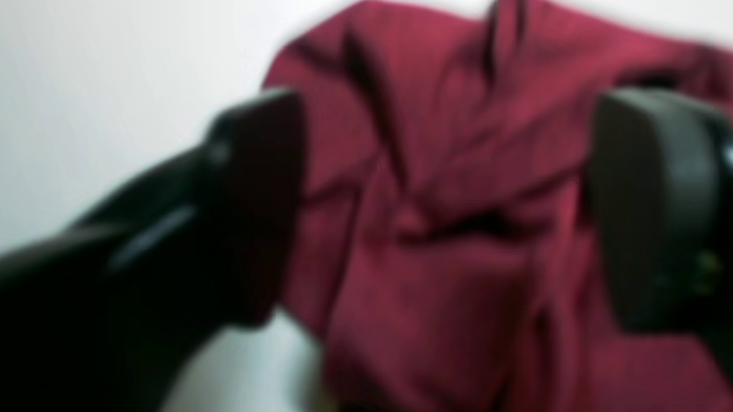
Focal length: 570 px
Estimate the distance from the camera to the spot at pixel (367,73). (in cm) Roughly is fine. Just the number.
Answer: 20
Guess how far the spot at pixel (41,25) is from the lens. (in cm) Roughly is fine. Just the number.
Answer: 20
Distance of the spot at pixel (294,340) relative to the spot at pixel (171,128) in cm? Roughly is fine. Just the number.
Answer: 8
